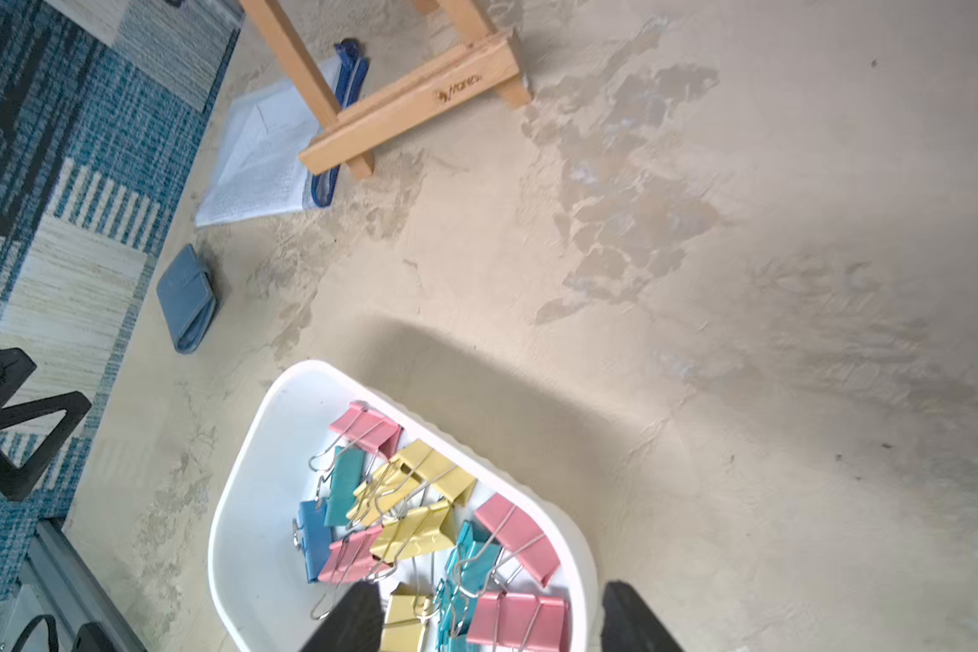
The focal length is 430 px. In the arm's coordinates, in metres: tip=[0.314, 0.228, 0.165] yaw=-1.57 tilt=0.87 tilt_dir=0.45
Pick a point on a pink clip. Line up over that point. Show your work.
Pink clip: pixel (503, 519)
Going straight down, the gripper lands at: (624, 553)
Offset right in the image ≈ -0.063 m
Offset up in the image ≈ 0.015 m
Image right, in the arm's axes = (cos(yaw), sin(yaw)) = (cos(-1.57), sin(-1.57)) = (0.001, -1.000)
Image up, in the arm's axes = (-sin(yaw), cos(yaw)) = (1.000, 0.001)
Move = offset right × image right + offset up × image up = -0.063 × (0.001, -1.000) + 0.015 × (1.000, 0.001) = (0.015, 0.063) m
Target = tip + move = (0.314, 0.228) + (0.015, 0.063) = (0.329, 0.291) m
Length of the move = √(0.015² + 0.063²) = 0.065 m
Lined up already (within 0.02 m)? 0.065 ≥ 0.02, so no
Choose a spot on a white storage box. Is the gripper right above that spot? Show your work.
White storage box: pixel (263, 594)
Going straight down, the gripper lands at: (624, 553)
Offset right in the image ≈ -0.234 m
Offset up in the image ≈ -0.032 m
Image right, in the arm's axes = (cos(yaw), sin(yaw)) = (cos(-1.57), sin(-1.57)) = (0.001, -1.000)
Image up, in the arm's axes = (-sin(yaw), cos(yaw)) = (1.000, 0.001)
Move = offset right × image right + offset up × image up = -0.234 × (0.001, -1.000) + (-0.032) × (1.000, 0.001) = (-0.032, 0.234) m
Target = tip + move = (0.314, 0.228) + (-0.032, 0.234) = (0.282, 0.462) m
Length of the move = √((-0.032)² + 0.234²) = 0.236 m
Lined up (within 0.02 m)? 0.236 ≥ 0.02, so no
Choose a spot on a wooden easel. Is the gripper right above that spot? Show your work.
Wooden easel: pixel (478, 65)
Going straight down, the gripper lands at: (624, 553)
Offset right in the image ≈ -0.057 m
Offset up in the image ≈ 0.278 m
Image right, in the arm's axes = (cos(yaw), sin(yaw)) = (cos(-1.57), sin(-1.57)) = (0.001, -1.000)
Image up, in the arm's axes = (-sin(yaw), cos(yaw)) = (1.000, 0.001)
Move = offset right × image right + offset up × image up = -0.057 × (0.001, -1.000) + 0.278 × (1.000, 0.001) = (0.278, 0.057) m
Target = tip + move = (0.314, 0.228) + (0.278, 0.057) = (0.592, 0.285) m
Length of the move = √(0.278² + 0.057²) = 0.284 m
Lined up (within 0.02 m)? 0.284 ≥ 0.02, so no
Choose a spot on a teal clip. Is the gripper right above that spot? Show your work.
Teal clip: pixel (347, 472)
Going straight down, the gripper lands at: (624, 553)
Offset right in the image ≈ -0.188 m
Offset up in the image ≈ 0.043 m
Image right, in the arm's axes = (cos(yaw), sin(yaw)) = (cos(-1.57), sin(-1.57)) = (0.001, -1.000)
Image up, in the arm's axes = (-sin(yaw), cos(yaw)) = (1.000, 0.001)
Move = offset right × image right + offset up × image up = -0.188 × (0.001, -1.000) + 0.043 × (1.000, 0.001) = (0.043, 0.188) m
Target = tip + move = (0.314, 0.228) + (0.043, 0.188) = (0.357, 0.416) m
Length of the move = √(0.043² + 0.188²) = 0.193 m
Lined up (within 0.02 m)? 0.193 ≥ 0.02, so no
